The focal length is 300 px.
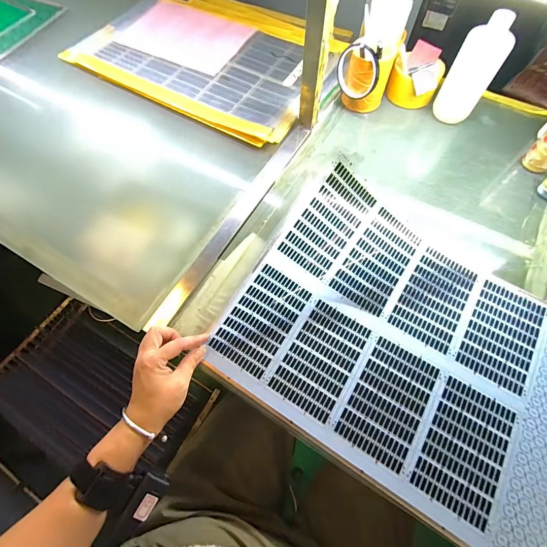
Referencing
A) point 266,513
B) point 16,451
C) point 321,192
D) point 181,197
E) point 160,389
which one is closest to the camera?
point 160,389

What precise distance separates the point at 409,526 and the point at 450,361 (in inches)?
9.47

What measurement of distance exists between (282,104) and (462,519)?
2.328 ft

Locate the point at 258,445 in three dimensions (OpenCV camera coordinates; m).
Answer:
(-0.025, 0.289, 0.497)

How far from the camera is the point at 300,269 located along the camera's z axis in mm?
433

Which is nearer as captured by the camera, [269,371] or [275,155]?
[269,371]

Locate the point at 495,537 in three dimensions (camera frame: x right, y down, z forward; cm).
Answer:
(25.0, 29.7, 33.4)

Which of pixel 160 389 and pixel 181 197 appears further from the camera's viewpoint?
pixel 181 197

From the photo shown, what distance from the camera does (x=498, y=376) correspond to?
1.340 feet

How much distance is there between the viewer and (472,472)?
0.359 metres

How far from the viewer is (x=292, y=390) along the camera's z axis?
1.314 ft

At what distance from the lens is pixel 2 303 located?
1.227m

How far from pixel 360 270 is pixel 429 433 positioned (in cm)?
23.0

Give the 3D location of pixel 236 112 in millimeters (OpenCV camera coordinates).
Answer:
(-76, -328, 606)

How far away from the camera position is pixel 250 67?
0.667 meters

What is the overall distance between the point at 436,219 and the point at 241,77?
50.8 centimetres

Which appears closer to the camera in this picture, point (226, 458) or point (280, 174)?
point (226, 458)

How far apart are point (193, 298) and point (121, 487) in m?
0.243

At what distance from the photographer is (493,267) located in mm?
472

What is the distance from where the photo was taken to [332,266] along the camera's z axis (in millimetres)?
444

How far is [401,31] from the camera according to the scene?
551 mm

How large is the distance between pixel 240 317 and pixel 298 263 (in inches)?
4.49

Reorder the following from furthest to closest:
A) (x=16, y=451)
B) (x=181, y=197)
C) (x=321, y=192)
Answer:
(x=16, y=451)
(x=181, y=197)
(x=321, y=192)
